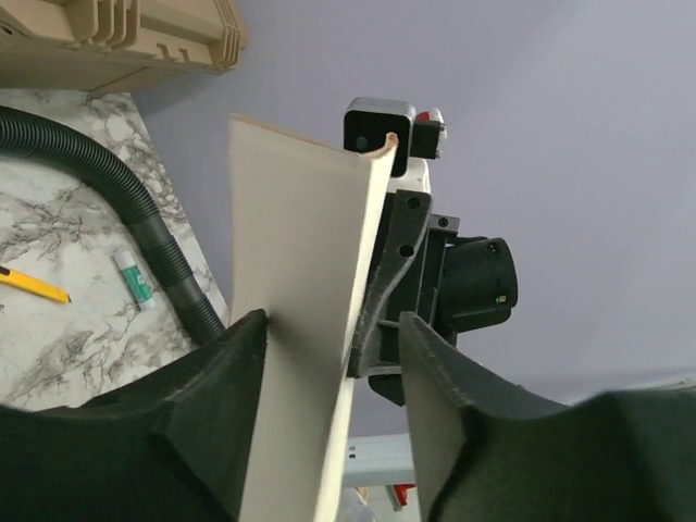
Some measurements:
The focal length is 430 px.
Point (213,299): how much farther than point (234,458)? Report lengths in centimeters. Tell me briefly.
Close to 64.5 cm.

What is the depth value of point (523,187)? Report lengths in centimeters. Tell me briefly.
That's 68.8 cm.

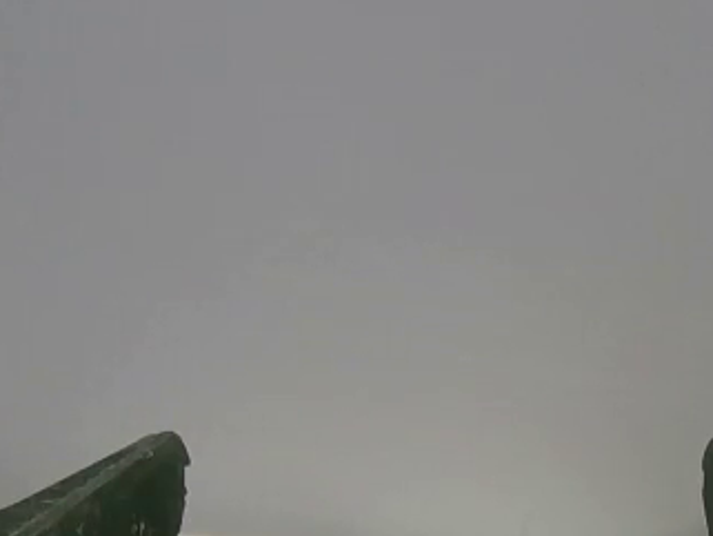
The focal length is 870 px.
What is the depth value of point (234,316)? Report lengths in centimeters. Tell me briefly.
That's 71.7 cm.

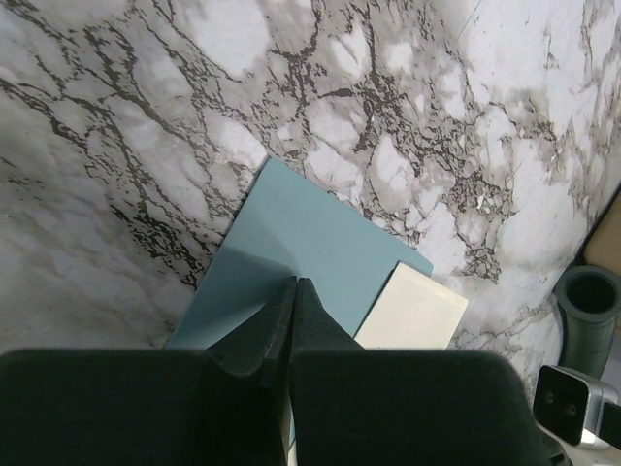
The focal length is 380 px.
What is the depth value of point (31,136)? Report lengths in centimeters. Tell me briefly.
That's 8.6 cm.

